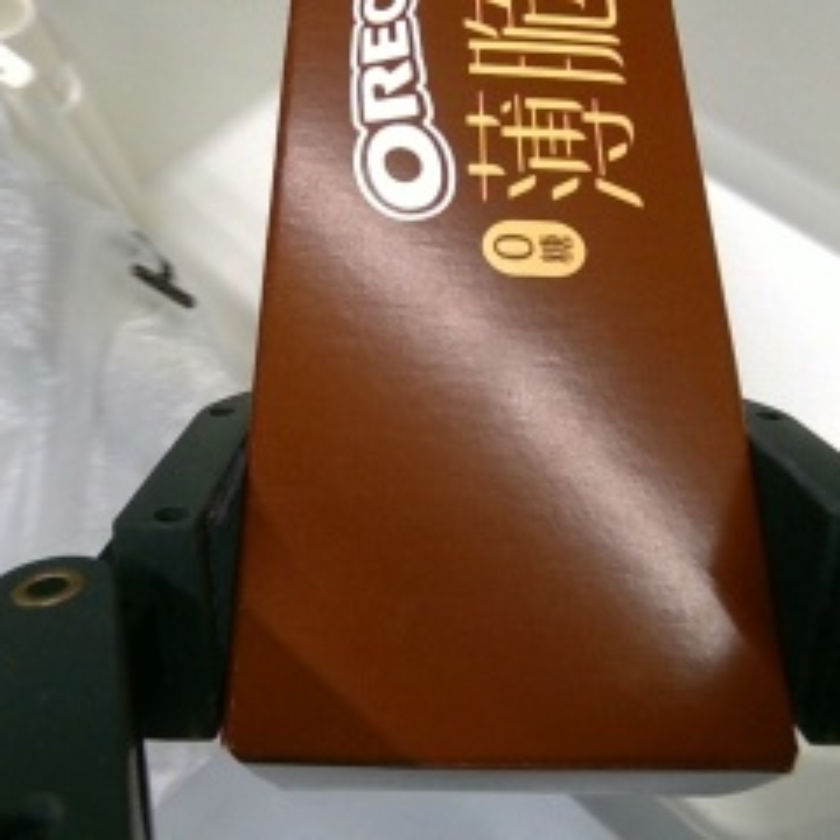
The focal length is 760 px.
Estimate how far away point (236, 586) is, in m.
0.08
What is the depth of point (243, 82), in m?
0.27
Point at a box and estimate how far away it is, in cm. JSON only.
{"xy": [502, 264], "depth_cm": 9.6}
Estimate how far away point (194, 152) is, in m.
0.27
